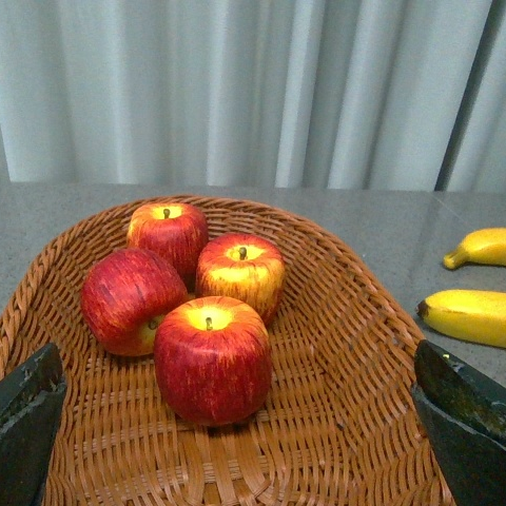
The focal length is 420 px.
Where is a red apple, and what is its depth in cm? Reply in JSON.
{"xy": [240, 266], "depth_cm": 28.7}
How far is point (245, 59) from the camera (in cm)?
56.4
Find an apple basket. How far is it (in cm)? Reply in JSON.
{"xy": [336, 436], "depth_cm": 24.1}
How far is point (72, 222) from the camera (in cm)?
51.2
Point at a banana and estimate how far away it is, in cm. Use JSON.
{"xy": [482, 316], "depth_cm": 32.1}
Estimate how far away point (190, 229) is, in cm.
33.0
